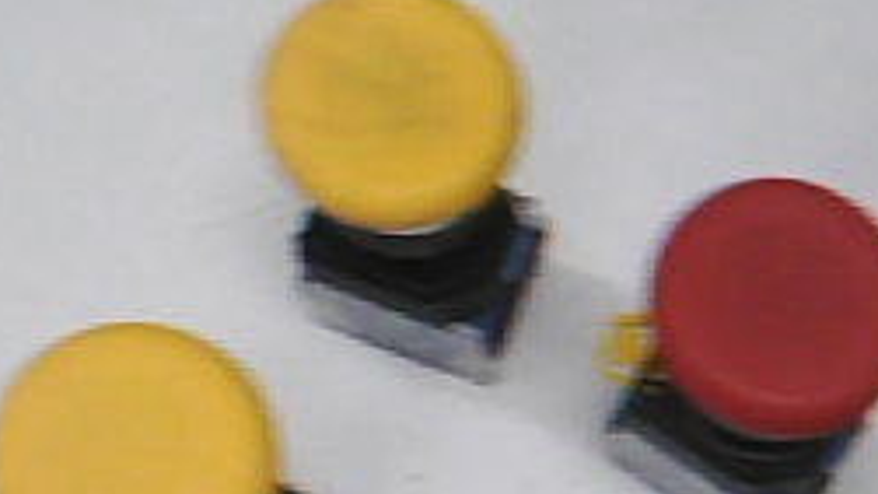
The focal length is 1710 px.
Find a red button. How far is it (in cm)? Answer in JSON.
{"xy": [781, 289], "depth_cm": 24.0}
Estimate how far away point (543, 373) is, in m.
0.313
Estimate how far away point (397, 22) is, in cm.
24.7
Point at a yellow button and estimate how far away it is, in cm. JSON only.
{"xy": [131, 453], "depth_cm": 22.7}
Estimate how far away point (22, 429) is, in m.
0.227
